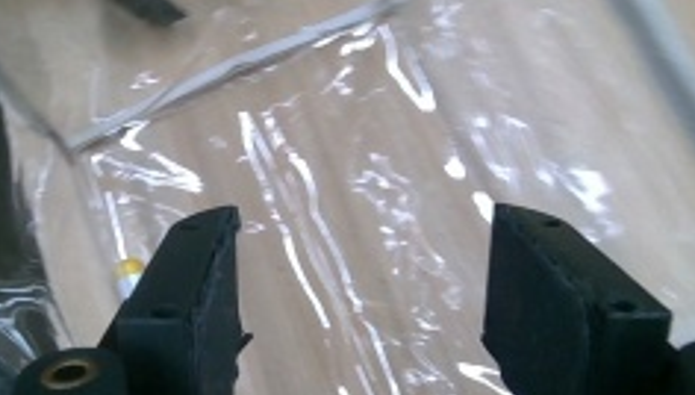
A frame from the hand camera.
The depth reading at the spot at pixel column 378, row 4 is 368 mm.
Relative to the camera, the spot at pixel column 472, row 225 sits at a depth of 331 mm.
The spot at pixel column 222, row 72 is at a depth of 345 mm.
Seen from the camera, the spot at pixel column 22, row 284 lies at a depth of 329 mm.
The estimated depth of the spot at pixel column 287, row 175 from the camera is 335 mm.
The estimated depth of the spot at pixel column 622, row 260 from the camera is 329 mm.
